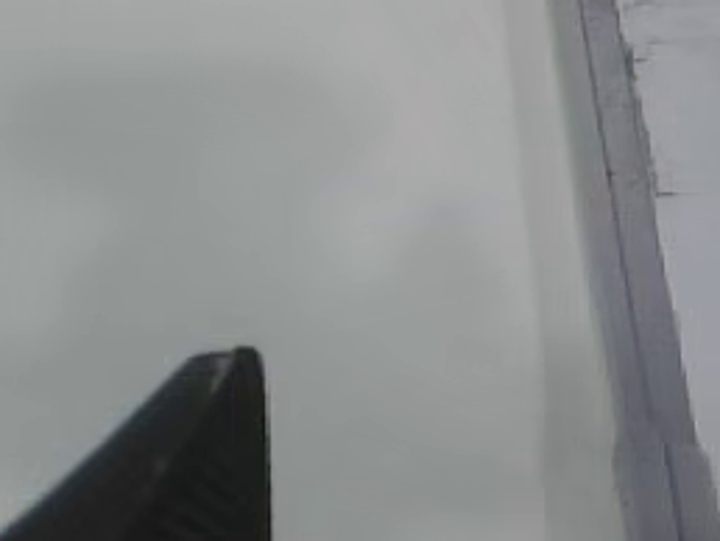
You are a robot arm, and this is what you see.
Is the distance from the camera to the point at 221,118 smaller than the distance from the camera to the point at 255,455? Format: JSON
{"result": false}

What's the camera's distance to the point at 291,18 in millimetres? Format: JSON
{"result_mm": 413}

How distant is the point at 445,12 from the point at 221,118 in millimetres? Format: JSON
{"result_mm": 74}

